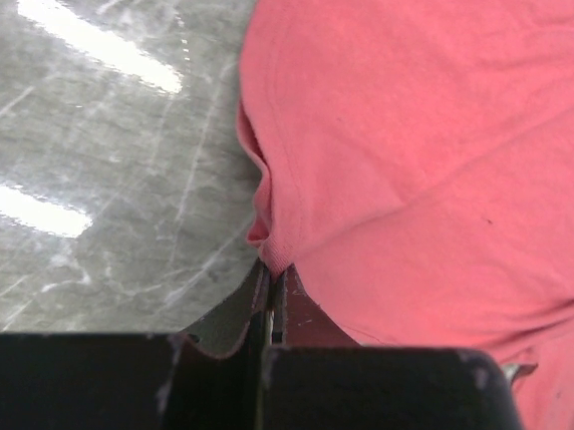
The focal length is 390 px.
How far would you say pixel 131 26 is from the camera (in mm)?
203

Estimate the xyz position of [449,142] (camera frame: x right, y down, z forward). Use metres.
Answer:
(0.118, -0.053, 0.284)

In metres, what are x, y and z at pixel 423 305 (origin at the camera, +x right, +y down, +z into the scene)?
(0.107, 0.070, 0.302)

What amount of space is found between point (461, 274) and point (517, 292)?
7.0 cm

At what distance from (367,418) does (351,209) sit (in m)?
0.234

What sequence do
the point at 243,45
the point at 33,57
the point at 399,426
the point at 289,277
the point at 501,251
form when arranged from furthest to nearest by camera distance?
the point at 501,251
the point at 243,45
the point at 33,57
the point at 289,277
the point at 399,426

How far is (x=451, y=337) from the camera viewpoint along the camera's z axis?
31.6 cm

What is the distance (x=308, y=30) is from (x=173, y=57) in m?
0.082

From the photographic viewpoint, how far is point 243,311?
3.67 inches

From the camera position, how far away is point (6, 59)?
0.617 ft

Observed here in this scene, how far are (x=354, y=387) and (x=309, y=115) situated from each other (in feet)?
0.747

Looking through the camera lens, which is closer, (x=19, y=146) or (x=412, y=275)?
(x=19, y=146)

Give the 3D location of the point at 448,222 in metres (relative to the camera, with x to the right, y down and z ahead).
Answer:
(0.123, 0.005, 0.296)

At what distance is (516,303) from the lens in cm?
33.7

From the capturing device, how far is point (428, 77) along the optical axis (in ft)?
0.880

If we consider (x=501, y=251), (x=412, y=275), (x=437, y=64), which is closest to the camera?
(x=437, y=64)

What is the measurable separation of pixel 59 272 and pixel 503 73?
0.325 meters

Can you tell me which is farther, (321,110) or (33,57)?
(321,110)

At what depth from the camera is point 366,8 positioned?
24.3 centimetres

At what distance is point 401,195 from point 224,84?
0.142 meters

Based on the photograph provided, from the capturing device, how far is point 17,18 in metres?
0.186

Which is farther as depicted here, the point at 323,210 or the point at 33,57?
the point at 323,210

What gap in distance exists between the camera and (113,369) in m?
0.032
